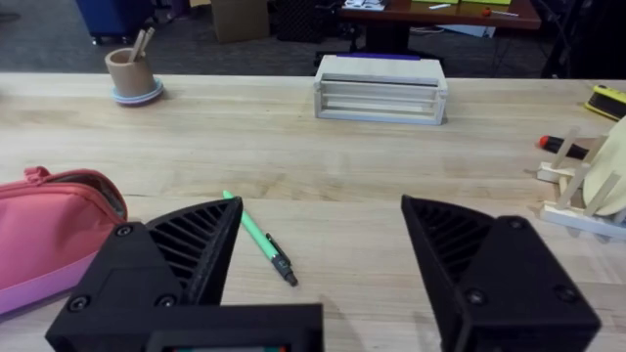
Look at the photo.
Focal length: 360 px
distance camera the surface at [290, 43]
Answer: Roughly 310.4 centimeters.
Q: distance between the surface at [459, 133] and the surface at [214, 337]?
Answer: Around 47.3 centimeters, point to point.
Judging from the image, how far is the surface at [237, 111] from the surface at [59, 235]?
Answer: It comes to 30.9 centimeters.
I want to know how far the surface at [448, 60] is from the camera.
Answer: Roughly 269.3 centimeters.
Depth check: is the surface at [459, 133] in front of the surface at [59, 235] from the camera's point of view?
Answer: No.
